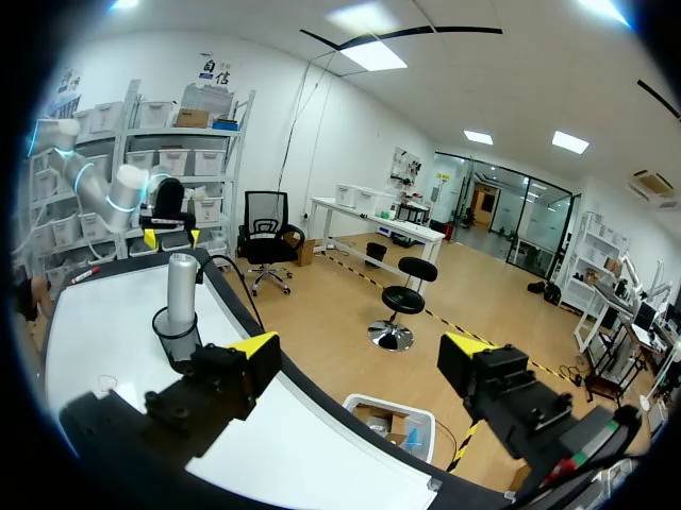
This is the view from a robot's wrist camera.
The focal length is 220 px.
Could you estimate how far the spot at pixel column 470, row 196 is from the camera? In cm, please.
512.6 centimetres
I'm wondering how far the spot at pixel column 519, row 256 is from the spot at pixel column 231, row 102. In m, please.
6.493 metres
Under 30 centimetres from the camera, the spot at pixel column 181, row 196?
Nope
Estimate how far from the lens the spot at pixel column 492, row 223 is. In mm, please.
5036 millimetres
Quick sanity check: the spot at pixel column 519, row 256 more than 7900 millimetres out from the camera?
Nope
